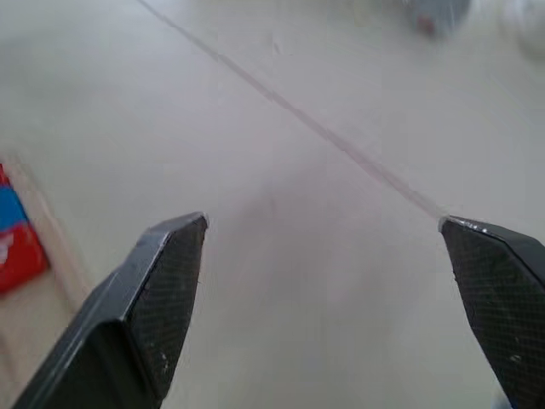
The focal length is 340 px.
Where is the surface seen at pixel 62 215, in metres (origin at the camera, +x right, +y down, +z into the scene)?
(-0.112, 0.006, 0.181)

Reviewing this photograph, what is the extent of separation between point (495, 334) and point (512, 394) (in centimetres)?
1.2

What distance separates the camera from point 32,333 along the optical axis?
14.6 centimetres

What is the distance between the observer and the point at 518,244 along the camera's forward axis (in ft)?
0.23

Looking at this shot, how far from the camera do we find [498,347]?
73mm

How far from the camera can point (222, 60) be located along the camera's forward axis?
0.26 m

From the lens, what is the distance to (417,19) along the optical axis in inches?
11.79

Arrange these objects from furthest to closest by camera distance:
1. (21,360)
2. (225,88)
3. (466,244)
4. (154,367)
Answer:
(225,88), (21,360), (466,244), (154,367)

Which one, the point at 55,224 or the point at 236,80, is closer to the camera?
the point at 55,224

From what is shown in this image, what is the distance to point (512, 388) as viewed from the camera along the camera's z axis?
6.8 centimetres

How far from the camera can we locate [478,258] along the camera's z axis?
8.1 cm

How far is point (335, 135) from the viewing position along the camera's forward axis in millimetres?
220

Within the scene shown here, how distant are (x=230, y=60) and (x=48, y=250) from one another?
0.606 ft

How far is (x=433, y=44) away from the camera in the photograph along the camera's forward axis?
0.28 meters

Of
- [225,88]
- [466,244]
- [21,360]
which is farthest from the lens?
[225,88]

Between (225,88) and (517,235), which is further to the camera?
(225,88)

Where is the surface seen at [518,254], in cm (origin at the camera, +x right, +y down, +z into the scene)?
(5.1, 1.0, 6.8)

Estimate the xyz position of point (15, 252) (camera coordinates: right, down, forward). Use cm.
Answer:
(-12.6, 2.4, 16.6)

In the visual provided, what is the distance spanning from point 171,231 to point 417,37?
29.6 cm

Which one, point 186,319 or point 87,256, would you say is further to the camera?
point 87,256
